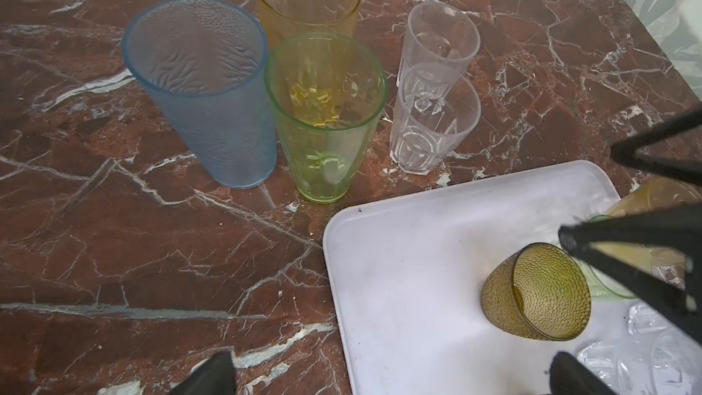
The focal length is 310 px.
[request] If the image were cropped to keep only x >= width / 2, would the tall blue-grey tumbler at (x=194, y=45) be cut out?
A) no
B) yes
[reply] B
[request] Laying a cloth over one half of the frame, right or left, which half leaves the tall blue-grey tumbler at (x=194, y=45) covered?
A) left
B) right
[reply] A
